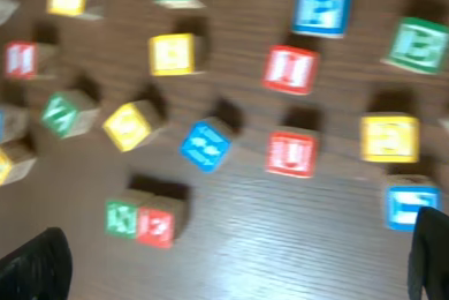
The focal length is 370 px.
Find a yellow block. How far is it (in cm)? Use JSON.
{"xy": [389, 132], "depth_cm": 24.6}
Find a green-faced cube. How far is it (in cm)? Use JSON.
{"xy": [423, 39], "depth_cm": 23.6}
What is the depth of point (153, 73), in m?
0.324
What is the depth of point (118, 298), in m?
0.359
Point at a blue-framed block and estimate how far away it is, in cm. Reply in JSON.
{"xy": [322, 2], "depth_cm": 25.0}
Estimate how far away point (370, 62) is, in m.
0.274
